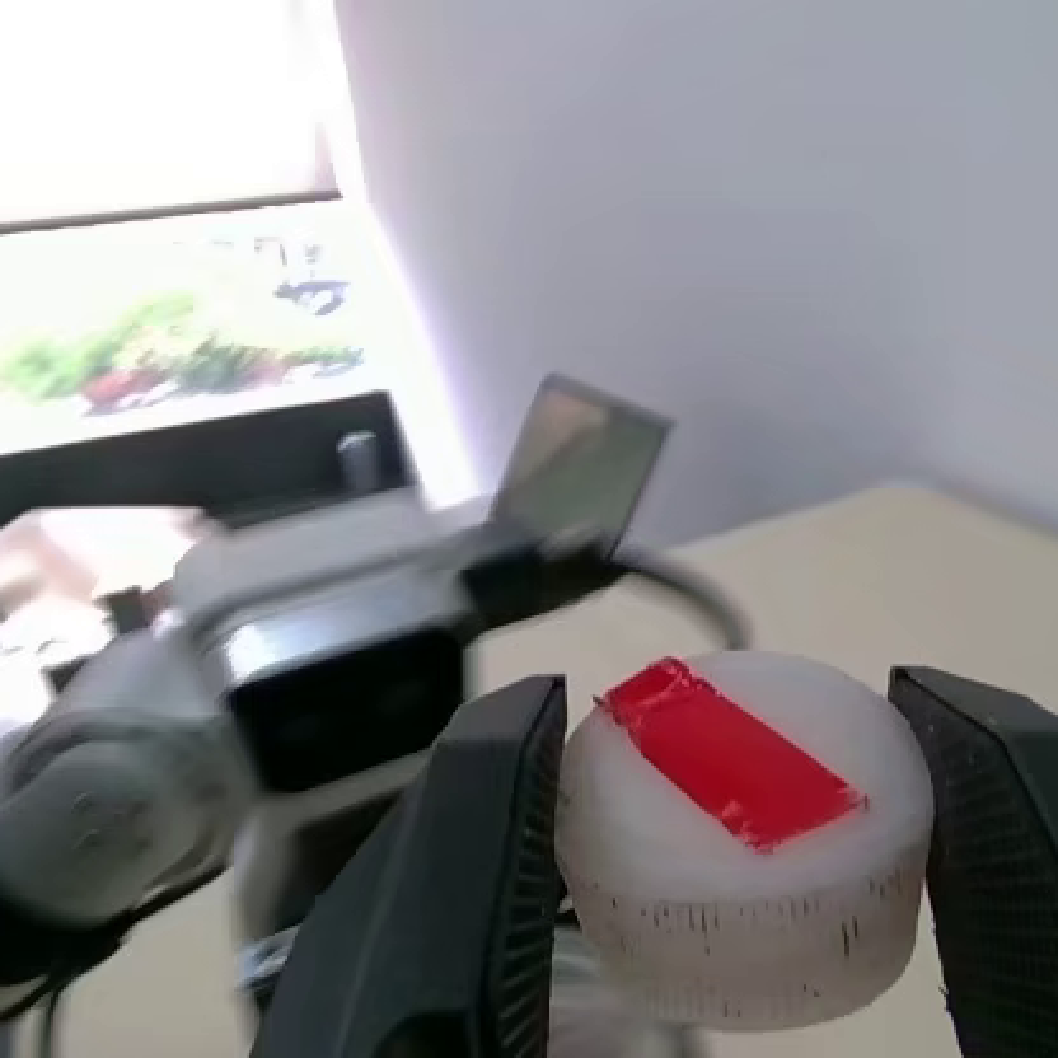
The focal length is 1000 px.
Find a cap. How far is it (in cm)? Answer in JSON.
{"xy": [731, 812], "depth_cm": 8.4}
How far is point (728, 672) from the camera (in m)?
0.099
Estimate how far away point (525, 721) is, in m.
0.085
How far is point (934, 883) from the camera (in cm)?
8.9
